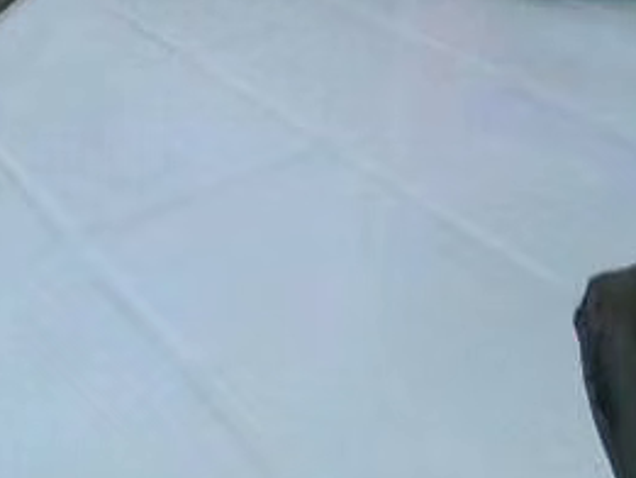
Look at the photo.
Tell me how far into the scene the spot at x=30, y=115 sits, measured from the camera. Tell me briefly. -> It's 356 mm away.
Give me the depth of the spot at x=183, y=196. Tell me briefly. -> Around 314 mm.
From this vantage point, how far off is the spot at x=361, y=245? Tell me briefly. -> 297 mm or so.
